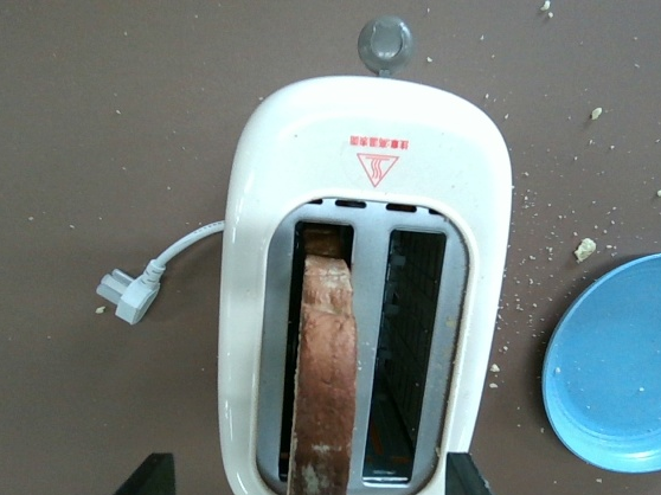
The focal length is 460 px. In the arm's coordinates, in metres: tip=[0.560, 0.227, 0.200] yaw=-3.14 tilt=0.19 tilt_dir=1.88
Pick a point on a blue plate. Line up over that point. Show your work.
Blue plate: at (629, 361)
Where the gripper would land: (311, 462)
Gap right in the image ≈ 0.273 m
Gap up in the image ≈ -0.067 m (measured parallel to the ground, though from here the point appears above the landing spot)
Image right, in the arm's axes = (cos(yaw), sin(yaw)) = (cos(-3.14), sin(-3.14)) = (-1.000, -0.002)
Image up, in the arm's axes = (-sin(yaw), cos(yaw)) = (0.002, -1.000)
Move = gap right * image right + gap up * image up = 0.273 * (-1.000, -0.002) + (-0.067) * (0.002, -1.000) = (-0.273, 0.066) m
Goal = tip + move = (0.560, 0.227) + (-0.273, 0.066) = (0.287, 0.293) m
Distance to move = sqrt((-0.273)^2 + 0.066^2) = 0.281 m
Lined up to begin with (within 0.02 m)? 0.281 >= 0.02, so no
